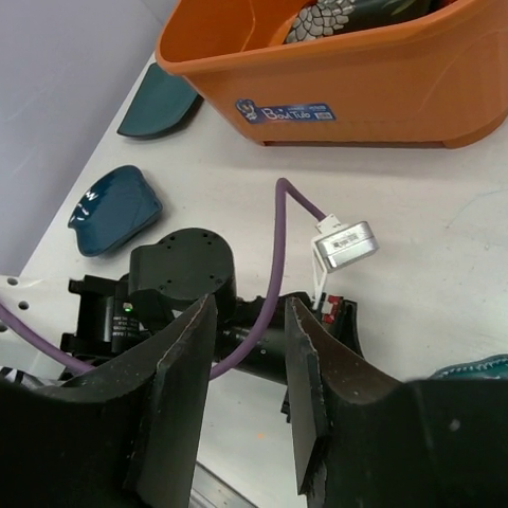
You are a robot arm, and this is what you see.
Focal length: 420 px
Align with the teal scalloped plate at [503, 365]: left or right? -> Right.
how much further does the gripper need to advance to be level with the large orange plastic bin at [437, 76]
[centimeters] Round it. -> About 23 cm.
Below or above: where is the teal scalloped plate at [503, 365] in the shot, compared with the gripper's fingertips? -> Below.
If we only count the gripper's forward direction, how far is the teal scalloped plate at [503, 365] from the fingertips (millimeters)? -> About 55 mm.
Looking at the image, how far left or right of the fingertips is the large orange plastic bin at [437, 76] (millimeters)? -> 138 mm right.
